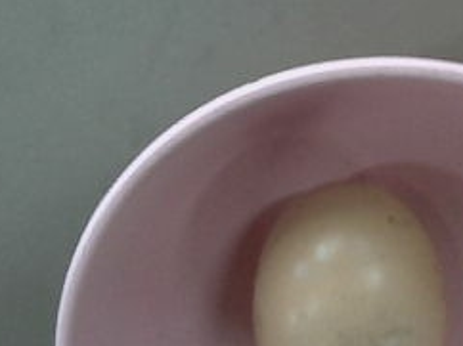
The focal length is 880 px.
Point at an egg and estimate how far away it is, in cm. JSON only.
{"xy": [349, 291], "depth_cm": 18.7}
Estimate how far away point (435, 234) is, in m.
0.205
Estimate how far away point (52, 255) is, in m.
0.234
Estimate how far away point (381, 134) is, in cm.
18.8
